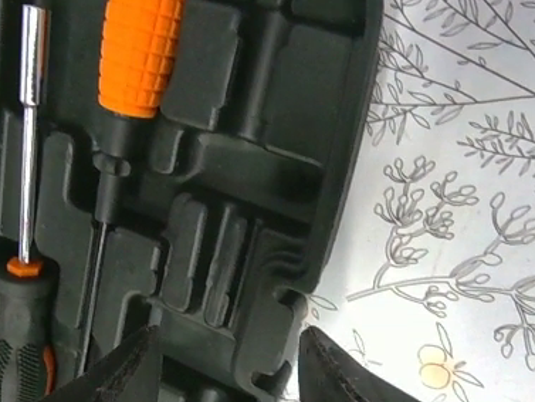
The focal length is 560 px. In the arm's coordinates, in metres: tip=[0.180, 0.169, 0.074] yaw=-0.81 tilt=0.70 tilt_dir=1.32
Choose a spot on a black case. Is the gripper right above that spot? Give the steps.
Black case: pixel (220, 242)
Going straight down, the gripper lands at: (275, 298)
Gap right in the picture ≈ -0.024 m
Gap up in the picture ≈ 0.015 m
Picture right, in the arm's axes = (cos(yaw), sin(yaw)) = (cos(-0.81), sin(-0.81)) = (0.689, -0.724)
Picture up, in the arm's axes = (-sin(yaw), cos(yaw)) = (0.724, 0.689)
Move = gap right · picture right + gap up · picture up = -0.024 · (0.689, -0.724) + 0.015 · (0.724, 0.689) = (-0.006, 0.028) m
Target = tip + move = (0.180, 0.169) + (-0.006, 0.028) = (0.174, 0.197) m
Length of the move = √((-0.006)² + 0.028²) = 0.029 m
Lined up (within 0.02 m)? 0.029 ≥ 0.02, so no
